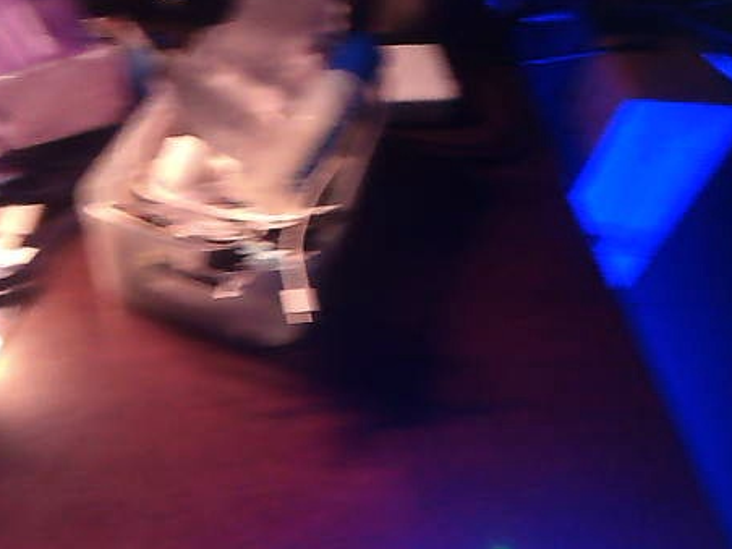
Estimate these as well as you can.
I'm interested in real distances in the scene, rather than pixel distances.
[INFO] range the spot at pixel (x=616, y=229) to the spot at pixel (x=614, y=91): 169 millimetres
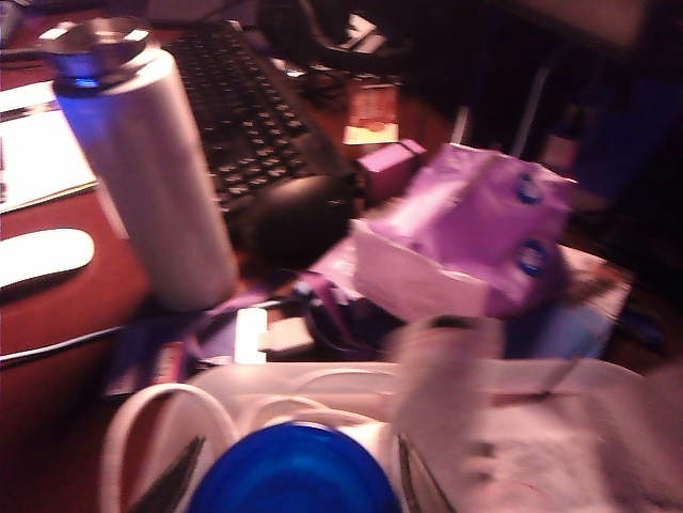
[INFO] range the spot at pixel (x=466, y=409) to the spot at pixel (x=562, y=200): 197 millimetres
